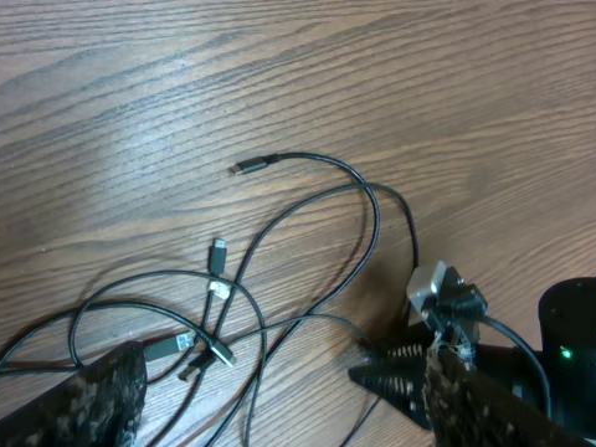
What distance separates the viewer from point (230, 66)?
0.31 m

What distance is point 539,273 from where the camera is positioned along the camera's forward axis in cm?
51.2

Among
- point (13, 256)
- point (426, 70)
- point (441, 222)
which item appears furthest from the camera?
point (441, 222)

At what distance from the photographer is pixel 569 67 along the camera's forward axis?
1.583 feet

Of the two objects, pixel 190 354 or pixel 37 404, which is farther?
pixel 190 354

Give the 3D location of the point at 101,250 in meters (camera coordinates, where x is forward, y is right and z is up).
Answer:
(0.291, -0.143, -0.019)

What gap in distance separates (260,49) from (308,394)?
313 mm

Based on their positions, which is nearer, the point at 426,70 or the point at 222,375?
the point at 222,375

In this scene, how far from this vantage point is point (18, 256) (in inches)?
10.61

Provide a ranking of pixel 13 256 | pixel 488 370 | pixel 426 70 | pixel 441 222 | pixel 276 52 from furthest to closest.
pixel 441 222 → pixel 426 70 → pixel 276 52 → pixel 488 370 → pixel 13 256

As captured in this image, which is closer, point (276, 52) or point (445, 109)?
point (276, 52)

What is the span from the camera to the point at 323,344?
1.268ft

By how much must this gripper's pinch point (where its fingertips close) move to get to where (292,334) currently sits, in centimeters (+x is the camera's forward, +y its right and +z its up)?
(27.5, -0.3, -6.8)

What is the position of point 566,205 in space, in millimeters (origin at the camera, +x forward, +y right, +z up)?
(516, 344, 23)

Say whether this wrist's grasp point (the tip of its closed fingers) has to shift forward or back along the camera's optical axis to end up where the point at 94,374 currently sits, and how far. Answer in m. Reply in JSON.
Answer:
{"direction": "back", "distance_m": 0.021}

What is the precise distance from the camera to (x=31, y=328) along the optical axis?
0.914 feet

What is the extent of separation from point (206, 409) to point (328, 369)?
12.0 cm

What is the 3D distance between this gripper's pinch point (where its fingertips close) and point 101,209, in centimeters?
24.2

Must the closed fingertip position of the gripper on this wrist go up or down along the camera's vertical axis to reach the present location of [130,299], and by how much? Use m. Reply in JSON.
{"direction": "down", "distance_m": 0.024}

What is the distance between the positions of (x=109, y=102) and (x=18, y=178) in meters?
0.08

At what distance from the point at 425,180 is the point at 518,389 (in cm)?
20.5

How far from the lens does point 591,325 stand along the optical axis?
0.24 metres

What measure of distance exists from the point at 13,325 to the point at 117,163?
13.3cm

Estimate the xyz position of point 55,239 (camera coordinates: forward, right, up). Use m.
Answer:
(0.278, -0.169, -0.011)

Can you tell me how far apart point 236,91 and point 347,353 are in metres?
0.27

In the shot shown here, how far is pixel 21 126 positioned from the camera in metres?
0.26

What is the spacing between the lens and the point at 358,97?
36.5 centimetres
